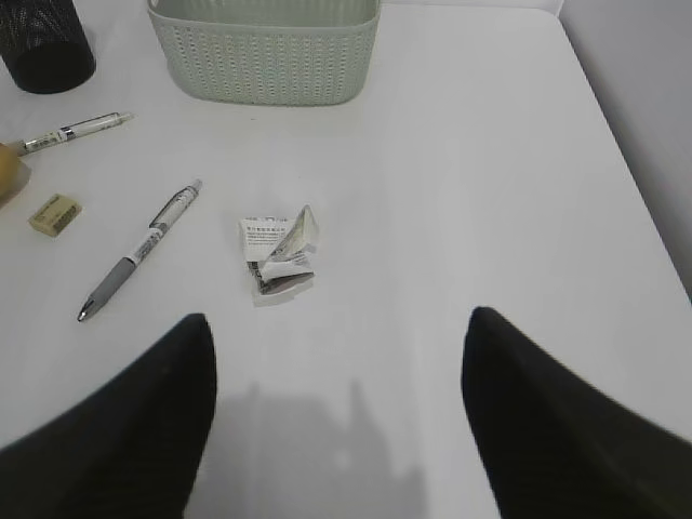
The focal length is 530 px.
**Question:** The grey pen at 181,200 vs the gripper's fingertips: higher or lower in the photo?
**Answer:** higher

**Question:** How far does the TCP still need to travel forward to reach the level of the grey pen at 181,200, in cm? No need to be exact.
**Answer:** around 31 cm

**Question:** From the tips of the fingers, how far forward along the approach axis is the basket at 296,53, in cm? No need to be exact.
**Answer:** around 40 cm

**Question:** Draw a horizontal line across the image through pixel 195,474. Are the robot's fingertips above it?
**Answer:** yes

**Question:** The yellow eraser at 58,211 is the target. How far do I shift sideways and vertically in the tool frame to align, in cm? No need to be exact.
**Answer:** left 22 cm, then down 8 cm

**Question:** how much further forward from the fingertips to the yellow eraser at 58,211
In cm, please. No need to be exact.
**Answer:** around 30 cm

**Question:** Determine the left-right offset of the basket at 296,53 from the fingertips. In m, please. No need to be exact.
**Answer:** left 0.03 m

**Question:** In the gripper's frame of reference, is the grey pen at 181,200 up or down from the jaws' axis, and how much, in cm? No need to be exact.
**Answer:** down 8 cm

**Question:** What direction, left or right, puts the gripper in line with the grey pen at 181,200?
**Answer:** left

